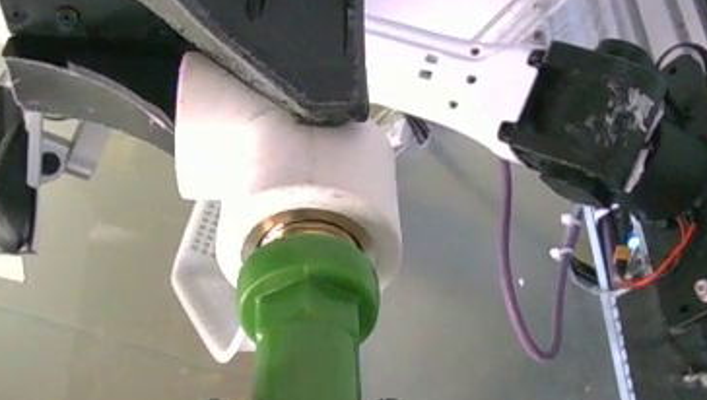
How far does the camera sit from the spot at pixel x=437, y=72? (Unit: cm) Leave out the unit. 53.3
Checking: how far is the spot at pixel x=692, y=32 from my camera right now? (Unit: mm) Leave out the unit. 636
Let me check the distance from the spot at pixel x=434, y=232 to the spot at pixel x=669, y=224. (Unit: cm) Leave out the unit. 28.3
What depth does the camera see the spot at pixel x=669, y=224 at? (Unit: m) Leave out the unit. 0.568
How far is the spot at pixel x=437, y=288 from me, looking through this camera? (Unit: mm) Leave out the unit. 779
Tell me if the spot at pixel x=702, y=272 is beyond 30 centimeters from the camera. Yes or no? yes
